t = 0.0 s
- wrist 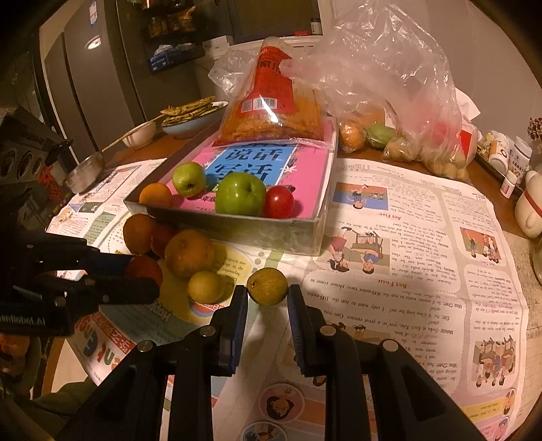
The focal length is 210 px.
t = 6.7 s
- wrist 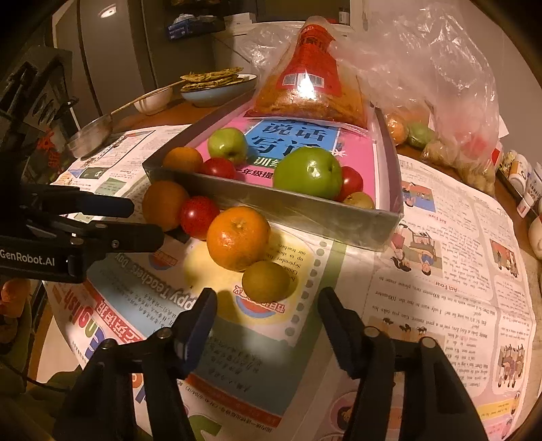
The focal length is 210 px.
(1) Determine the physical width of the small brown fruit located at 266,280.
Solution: 3.0 cm
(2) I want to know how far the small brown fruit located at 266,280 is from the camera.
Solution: 11.1 cm
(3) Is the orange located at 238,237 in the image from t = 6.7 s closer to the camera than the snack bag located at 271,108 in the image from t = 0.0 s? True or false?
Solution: true
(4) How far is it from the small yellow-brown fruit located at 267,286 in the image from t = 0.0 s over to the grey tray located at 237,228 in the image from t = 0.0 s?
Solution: 6.6 cm
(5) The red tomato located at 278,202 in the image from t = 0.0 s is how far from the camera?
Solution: 16.6 cm
